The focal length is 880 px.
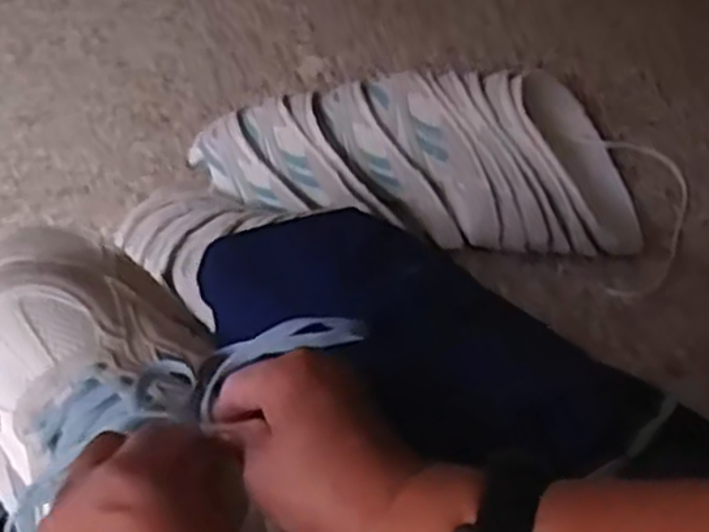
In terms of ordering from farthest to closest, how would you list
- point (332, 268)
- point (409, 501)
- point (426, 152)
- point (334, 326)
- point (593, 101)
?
1. point (593, 101)
2. point (426, 152)
3. point (332, 268)
4. point (334, 326)
5. point (409, 501)

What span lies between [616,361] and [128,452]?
2.074 feet

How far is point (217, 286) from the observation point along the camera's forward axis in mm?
504

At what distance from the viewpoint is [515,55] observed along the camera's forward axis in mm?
1078

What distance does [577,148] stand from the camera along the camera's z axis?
0.960 meters

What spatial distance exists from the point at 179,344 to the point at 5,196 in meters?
0.684

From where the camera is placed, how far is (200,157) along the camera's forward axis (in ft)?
3.183

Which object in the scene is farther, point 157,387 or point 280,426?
point 157,387

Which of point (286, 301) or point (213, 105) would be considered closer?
point (286, 301)

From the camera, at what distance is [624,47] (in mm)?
1055

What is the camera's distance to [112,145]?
1.090 metres

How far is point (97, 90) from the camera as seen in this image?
1.129m

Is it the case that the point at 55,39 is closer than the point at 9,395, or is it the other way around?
the point at 9,395

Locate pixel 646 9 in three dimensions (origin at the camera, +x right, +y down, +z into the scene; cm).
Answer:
(36.8, -32.3, 107.3)

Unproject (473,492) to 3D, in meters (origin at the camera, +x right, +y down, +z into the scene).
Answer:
(0.045, 0.086, 0.331)

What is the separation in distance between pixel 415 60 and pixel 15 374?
759 mm

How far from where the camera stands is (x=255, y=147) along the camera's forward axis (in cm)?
91.7

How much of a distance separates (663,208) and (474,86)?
0.256 m

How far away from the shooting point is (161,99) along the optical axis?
111.1 cm

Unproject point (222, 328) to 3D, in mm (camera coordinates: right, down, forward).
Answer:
(-72, 35, 494)

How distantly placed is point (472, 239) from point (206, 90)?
0.410m

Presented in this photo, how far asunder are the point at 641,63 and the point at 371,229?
0.680 metres

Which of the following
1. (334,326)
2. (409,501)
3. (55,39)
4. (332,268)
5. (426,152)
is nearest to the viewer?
(409,501)
